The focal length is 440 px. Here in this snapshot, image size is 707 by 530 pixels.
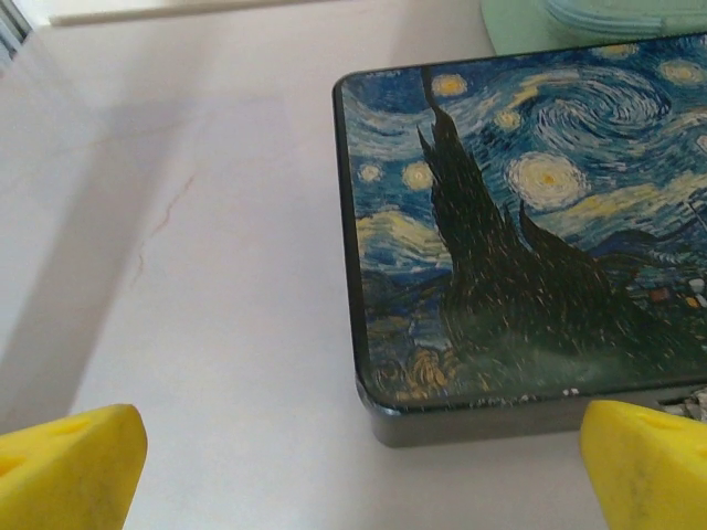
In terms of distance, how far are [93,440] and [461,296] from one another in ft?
0.39

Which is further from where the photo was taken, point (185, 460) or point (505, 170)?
point (185, 460)

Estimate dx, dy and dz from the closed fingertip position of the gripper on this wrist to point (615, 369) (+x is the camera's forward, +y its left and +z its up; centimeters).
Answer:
(4.6, -8.3, 0.1)

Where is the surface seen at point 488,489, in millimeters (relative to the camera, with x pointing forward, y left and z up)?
(199, -62, -104)

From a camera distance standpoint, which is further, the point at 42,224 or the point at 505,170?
the point at 42,224

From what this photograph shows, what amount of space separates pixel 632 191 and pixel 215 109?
0.31 meters

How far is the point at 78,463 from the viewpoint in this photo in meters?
0.07

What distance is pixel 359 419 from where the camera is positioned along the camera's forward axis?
0.22 metres

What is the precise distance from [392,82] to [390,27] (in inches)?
8.82

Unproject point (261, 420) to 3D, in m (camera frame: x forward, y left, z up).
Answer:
(0.223, 0.048, -0.080)

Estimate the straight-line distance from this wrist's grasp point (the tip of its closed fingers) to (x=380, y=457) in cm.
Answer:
13.0

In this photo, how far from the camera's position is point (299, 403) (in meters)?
0.23

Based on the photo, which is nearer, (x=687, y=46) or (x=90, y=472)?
(x=90, y=472)

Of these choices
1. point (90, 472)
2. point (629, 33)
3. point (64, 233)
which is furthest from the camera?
point (64, 233)

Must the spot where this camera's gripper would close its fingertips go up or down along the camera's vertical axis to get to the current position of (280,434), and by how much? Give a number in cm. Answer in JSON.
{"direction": "down", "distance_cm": 5.1}

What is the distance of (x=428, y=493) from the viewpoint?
7.87 inches

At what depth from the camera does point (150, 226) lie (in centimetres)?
29.7

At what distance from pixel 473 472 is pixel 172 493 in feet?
0.47

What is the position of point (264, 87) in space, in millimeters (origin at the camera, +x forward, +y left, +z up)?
(368, 76, 150)

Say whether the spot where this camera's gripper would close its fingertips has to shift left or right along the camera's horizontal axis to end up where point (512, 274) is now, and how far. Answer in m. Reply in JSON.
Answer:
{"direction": "right", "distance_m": 0.057}

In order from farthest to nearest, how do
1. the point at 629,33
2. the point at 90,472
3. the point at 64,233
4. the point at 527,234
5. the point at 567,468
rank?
1. the point at 64,233
2. the point at 629,33
3. the point at 567,468
4. the point at 527,234
5. the point at 90,472

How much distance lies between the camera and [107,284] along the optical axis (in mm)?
275

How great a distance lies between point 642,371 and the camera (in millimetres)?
138

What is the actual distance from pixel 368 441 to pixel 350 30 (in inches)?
14.18

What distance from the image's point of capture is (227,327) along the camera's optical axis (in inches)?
9.93

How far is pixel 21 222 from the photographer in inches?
12.20

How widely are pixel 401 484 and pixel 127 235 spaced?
234 mm
